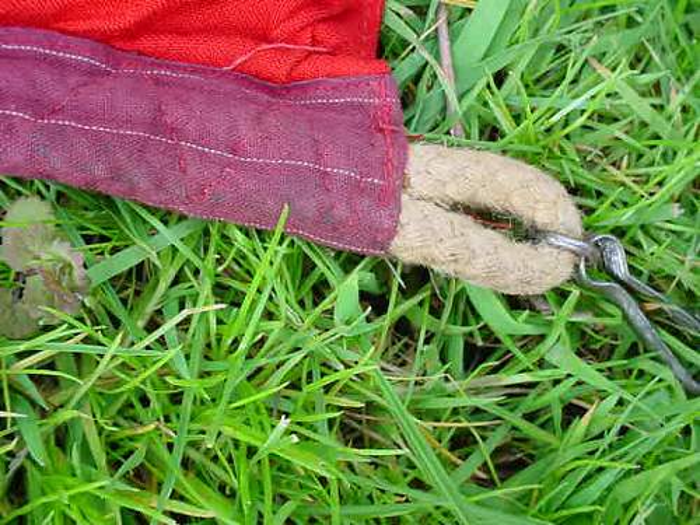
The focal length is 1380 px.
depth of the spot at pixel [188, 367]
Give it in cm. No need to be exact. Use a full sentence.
In camera coordinates, the spot at pixel [188, 367] has a depth of 47 centimeters.
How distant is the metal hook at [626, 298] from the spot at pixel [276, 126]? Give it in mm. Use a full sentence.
In the real scene, the spot at pixel [276, 126] and the metal hook at [626, 298] are separated by 137 millimeters, point to point.
